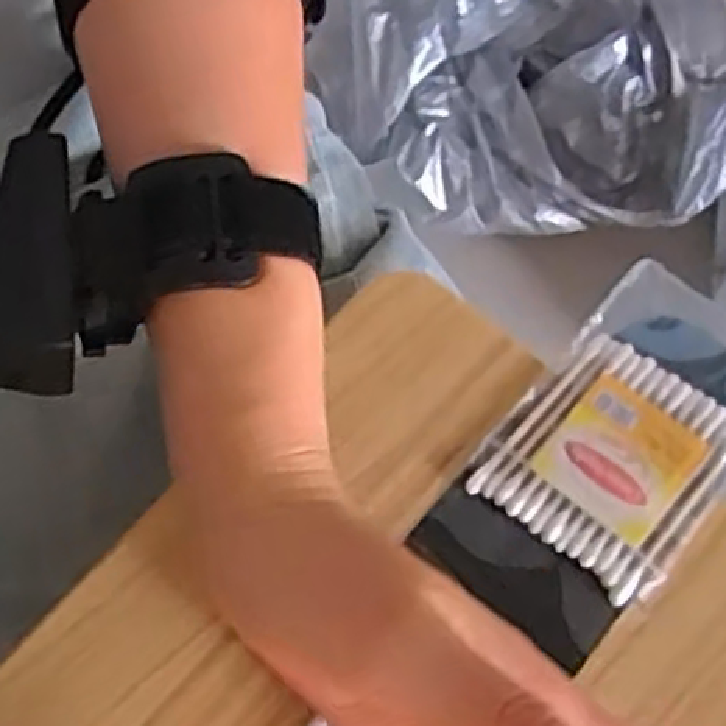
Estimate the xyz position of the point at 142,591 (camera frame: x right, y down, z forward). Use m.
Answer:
(-0.065, 0.068, 0.305)

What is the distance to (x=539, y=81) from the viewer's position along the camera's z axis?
37.02 inches

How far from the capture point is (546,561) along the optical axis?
31.8 centimetres

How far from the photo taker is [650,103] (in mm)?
973

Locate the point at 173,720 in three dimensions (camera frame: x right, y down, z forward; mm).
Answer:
(-54, 102, 293)

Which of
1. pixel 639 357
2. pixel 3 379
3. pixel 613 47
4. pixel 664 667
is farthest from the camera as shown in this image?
pixel 613 47

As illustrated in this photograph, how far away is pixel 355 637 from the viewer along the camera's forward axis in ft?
0.720

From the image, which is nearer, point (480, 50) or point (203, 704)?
point (203, 704)

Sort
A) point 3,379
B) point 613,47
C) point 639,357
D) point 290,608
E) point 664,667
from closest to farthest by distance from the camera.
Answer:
point 290,608
point 3,379
point 664,667
point 639,357
point 613,47

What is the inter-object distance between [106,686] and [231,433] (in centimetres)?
9.5

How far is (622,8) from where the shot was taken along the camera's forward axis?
39.38 inches

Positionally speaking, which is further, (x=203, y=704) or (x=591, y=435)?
(x=591, y=435)

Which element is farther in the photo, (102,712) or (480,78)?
(480,78)

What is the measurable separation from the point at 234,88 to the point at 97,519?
0.621ft

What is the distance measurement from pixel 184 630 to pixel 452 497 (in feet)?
0.298

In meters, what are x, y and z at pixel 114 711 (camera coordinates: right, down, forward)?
(-0.071, 0.099, 0.293)

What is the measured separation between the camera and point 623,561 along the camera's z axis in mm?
315

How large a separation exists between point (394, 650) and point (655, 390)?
0.161 metres

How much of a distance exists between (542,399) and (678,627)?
0.079 meters

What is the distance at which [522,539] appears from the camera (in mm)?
320

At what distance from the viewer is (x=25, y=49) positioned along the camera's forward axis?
0.368 m

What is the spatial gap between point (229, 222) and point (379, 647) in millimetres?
112

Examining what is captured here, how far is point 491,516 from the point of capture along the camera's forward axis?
0.321 metres
